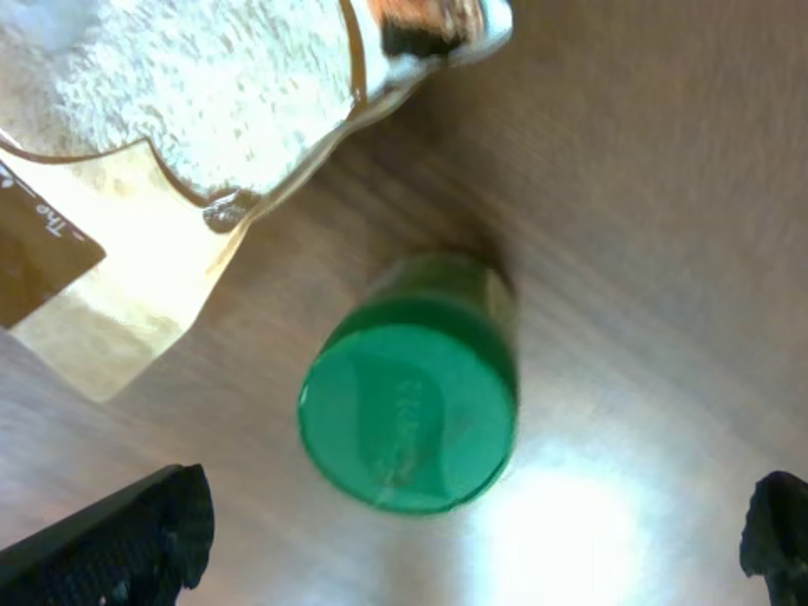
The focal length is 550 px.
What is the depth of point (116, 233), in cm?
20.0
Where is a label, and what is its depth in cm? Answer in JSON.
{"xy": [15, 253], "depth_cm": 21.3}
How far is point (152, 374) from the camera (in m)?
0.259
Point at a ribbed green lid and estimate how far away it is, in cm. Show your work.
Location: (404, 401)
Endpoints: (302, 397), (512, 439)
Size in the image = sqrt((512 - 302)^2 + (439 - 397)^2) = 214 px
Real size: about 6.2 cm
Distance from the camera = focal length * real size / size in the image = 550 * 6.2 / 214 = 15.9 cm
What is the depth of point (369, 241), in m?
0.228
